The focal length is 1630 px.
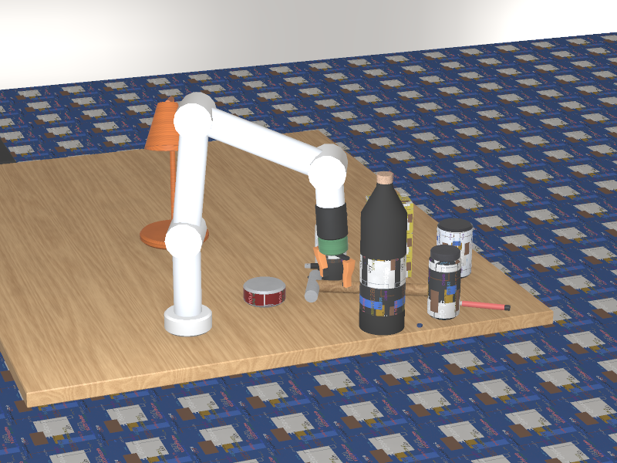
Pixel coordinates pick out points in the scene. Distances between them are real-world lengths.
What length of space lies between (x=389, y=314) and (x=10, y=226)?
1010 millimetres

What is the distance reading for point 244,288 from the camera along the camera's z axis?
10.653ft

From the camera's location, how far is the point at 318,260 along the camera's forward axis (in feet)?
10.196

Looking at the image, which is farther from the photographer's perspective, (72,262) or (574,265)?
(574,265)

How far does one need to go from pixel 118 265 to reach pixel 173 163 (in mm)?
272

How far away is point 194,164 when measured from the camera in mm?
2995

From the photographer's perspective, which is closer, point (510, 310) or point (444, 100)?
point (510, 310)

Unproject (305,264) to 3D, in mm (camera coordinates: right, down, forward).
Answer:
(-7, 69, 3425)

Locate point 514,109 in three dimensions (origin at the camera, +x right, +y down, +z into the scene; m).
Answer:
(0.914, -0.543, 7.235)

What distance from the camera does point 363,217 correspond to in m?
3.053

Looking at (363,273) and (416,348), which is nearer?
(363,273)

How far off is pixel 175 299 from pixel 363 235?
1.247 ft

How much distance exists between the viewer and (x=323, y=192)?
3002mm

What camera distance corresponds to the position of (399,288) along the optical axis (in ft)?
10.145

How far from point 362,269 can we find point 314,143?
1.186 metres

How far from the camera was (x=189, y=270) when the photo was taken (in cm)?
307.1

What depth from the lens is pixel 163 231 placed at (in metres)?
3.583
